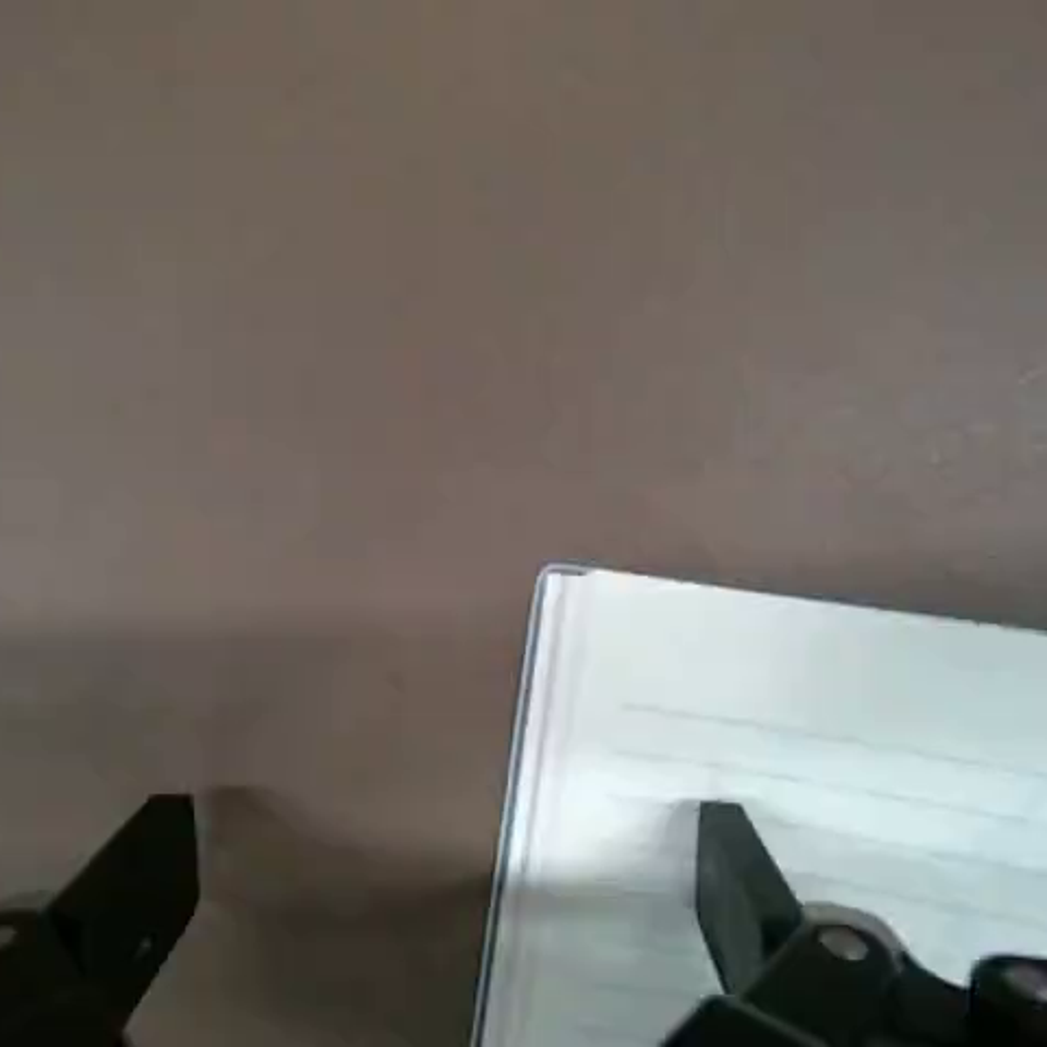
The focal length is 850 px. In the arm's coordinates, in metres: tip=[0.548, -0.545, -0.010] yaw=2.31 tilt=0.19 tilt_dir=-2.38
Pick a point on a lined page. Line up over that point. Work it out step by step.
Lined page: pixel (882, 740)
Going straight down, the gripper lands at: (449, 809)
Error right in the picture ≈ 0.074 m
Error up in the picture ≈ 0.015 m
Picture right, in the arm's axes = (cos(yaw), sin(yaw)) = (cos(2.31), sin(2.31)) = (-0.674, 0.739)
Picture up, in the arm's axes = (-sin(yaw), cos(yaw)) = (-0.739, -0.674)
Move = error right * picture right + error up * picture up = 0.074 * (-0.674, 0.739) + 0.015 * (-0.739, -0.674) = (-0.061, 0.045) m
New position = tip + move = (0.548, -0.545) + (-0.061, 0.045) = (0.487, -0.500) m
Distance to move = sqrt((-0.061)^2 + 0.045^2) = 0.076 m
Lined up before moving (within 0.02 m)? 0.076 >= 0.02, so no
